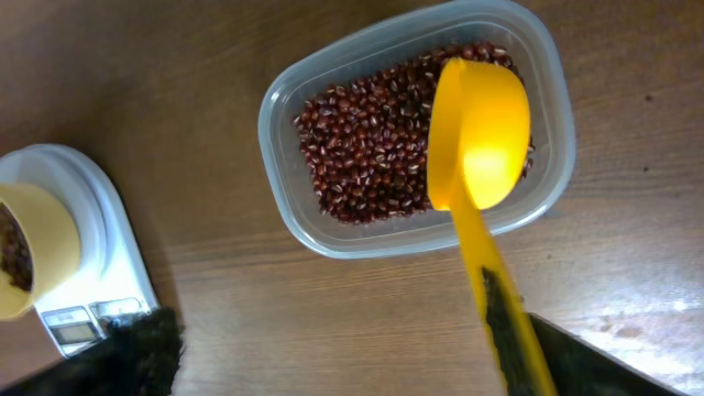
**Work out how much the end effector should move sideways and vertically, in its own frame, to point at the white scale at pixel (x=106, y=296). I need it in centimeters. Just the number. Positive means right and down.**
(-23.9, 16.0)

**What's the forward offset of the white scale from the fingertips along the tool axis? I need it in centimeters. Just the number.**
20.1

